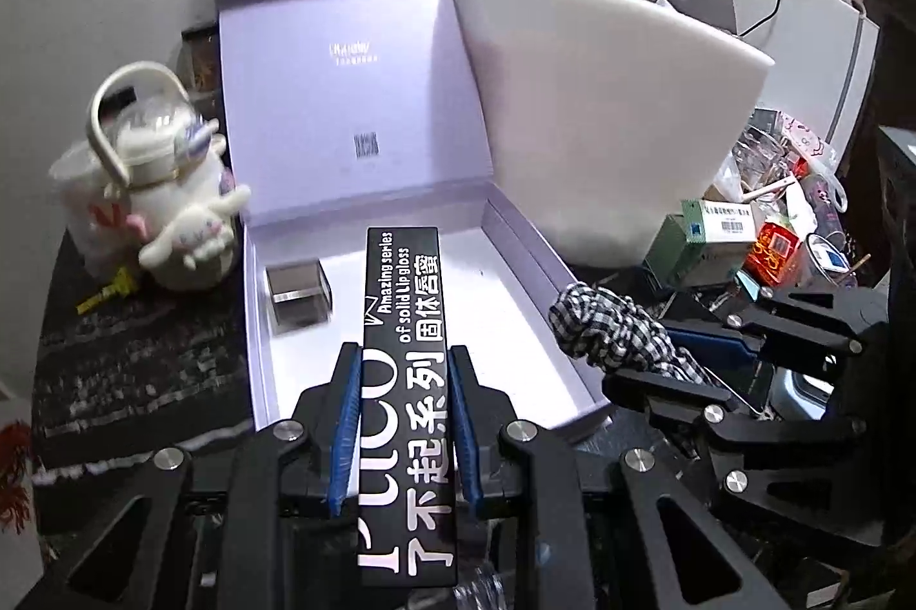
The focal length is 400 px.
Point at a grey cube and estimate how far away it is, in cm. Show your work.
Position in the image: (299, 291)
Opposite edges: (271, 300), (330, 291)
Apparent size = sqrt((330 - 271)^2 + (300 - 291)^2) = 60 px
Physical size: about 4.4 cm
Distance = focal length * physical size / apparent size = 400 * 4.4 / 60 = 29.3 cm
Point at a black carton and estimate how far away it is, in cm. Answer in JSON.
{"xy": [404, 333], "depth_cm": 11.7}
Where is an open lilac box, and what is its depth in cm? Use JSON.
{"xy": [537, 256], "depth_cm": 30.4}
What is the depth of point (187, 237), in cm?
25.8
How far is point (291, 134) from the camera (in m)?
0.30
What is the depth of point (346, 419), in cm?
8.8
